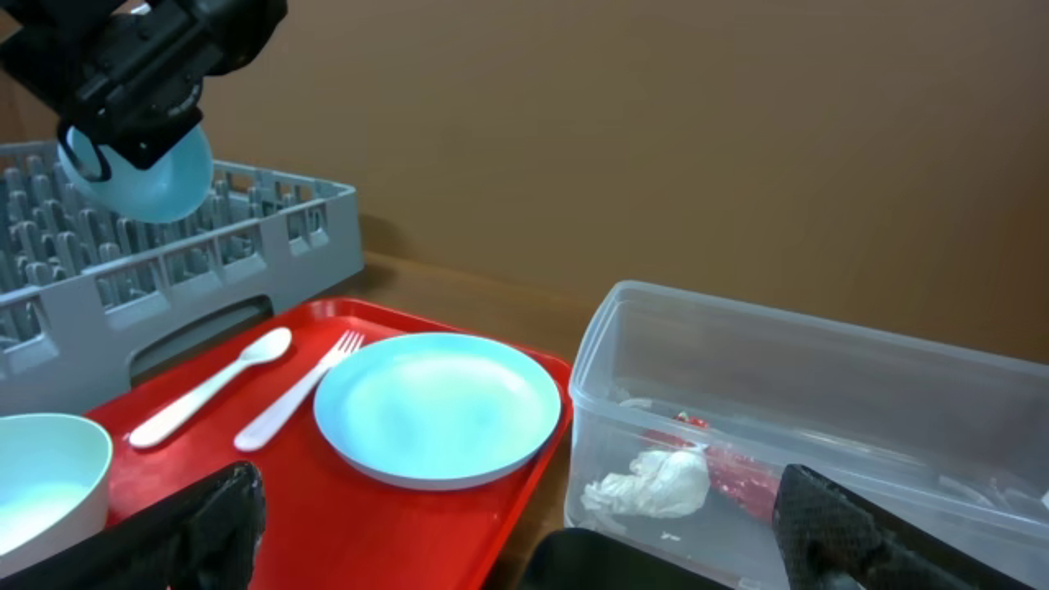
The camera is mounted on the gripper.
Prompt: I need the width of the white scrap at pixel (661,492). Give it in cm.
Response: 5.6

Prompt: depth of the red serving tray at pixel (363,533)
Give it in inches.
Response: 12.1

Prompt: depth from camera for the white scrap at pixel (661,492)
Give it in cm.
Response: 28.0

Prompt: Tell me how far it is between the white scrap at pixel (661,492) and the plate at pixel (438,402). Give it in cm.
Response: 20.1

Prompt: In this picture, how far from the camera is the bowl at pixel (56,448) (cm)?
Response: 30.3

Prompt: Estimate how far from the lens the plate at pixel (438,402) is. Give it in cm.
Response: 42.4

